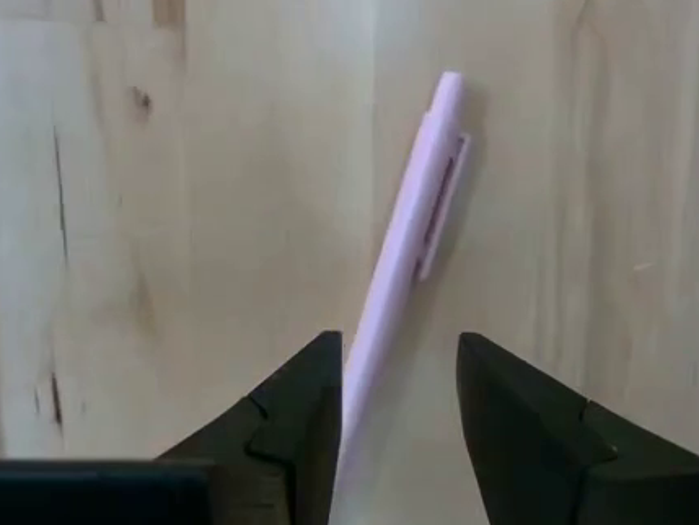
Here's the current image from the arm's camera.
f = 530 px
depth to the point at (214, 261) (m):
0.12
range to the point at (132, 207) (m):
0.12
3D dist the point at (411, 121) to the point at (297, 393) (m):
0.08
